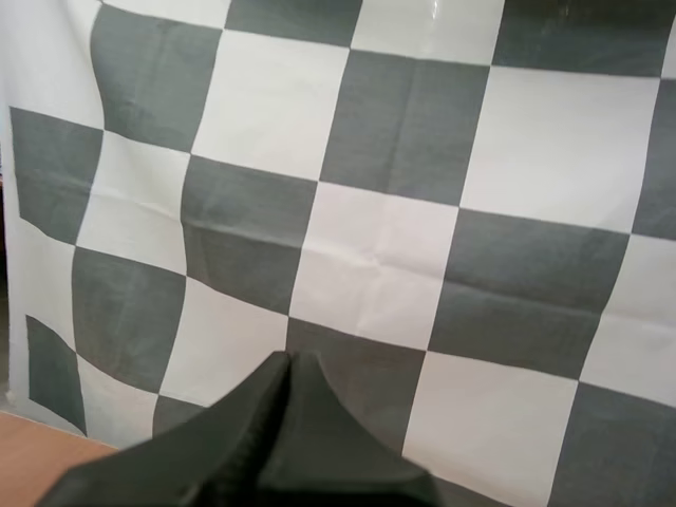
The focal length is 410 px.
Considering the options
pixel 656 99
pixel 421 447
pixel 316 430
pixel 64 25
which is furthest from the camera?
pixel 64 25

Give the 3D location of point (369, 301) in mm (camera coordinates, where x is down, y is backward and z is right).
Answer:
(47, -442, 31)

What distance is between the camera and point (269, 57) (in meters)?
0.458

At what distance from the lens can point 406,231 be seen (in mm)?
430

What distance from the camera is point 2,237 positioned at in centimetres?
60.7

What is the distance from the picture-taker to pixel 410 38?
42.1cm

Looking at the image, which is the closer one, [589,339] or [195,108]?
[589,339]

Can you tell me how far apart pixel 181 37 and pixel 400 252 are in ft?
1.188

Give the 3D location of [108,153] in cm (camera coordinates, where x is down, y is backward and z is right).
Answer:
(-13.2, -51.4, -29.4)

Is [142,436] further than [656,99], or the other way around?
[142,436]

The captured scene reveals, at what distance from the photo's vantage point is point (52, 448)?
0.499 meters

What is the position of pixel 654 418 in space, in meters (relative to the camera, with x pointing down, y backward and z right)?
(0.158, -0.396, 0.307)

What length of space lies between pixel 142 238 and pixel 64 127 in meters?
0.182

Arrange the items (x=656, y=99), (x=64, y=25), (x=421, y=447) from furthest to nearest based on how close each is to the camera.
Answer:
(x=64, y=25) → (x=421, y=447) → (x=656, y=99)

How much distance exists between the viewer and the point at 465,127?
16.24 inches

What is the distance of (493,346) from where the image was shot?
421mm

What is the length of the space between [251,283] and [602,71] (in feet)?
1.366

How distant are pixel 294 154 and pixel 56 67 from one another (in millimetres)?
345

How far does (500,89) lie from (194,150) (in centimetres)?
34.1

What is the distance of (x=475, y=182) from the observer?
16.19 inches

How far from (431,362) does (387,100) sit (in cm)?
28.3

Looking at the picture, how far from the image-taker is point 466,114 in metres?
0.412
